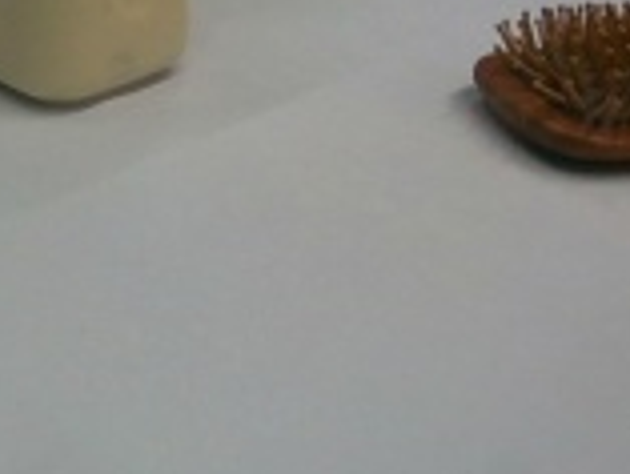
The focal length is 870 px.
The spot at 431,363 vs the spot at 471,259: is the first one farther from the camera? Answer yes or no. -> no
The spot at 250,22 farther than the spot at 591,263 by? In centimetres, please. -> 14.6 centimeters
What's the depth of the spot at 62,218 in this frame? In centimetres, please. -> 26.2 centimeters
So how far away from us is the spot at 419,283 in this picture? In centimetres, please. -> 25.8 centimeters
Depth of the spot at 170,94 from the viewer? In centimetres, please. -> 34.8 centimeters
